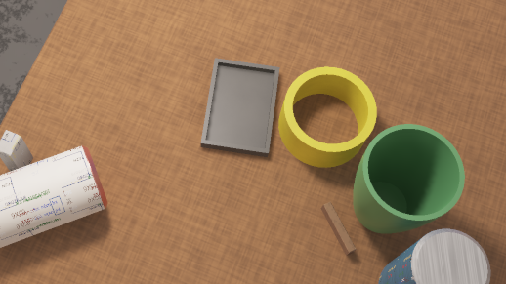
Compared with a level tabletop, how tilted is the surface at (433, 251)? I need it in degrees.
0 deg
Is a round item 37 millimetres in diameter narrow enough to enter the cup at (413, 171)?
yes
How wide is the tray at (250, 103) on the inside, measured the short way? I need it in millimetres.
62 millimetres
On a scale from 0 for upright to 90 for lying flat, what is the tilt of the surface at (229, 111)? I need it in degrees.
90 deg
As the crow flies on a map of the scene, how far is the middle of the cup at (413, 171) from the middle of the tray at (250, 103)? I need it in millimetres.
178 millimetres
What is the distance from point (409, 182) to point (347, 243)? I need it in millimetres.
89 millimetres
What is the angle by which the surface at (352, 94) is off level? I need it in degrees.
90 deg
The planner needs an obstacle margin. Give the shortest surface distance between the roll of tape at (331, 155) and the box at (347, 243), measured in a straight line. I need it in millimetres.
41 millimetres
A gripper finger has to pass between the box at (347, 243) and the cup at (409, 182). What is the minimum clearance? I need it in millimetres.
17 millimetres
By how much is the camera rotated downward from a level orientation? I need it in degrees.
69 deg
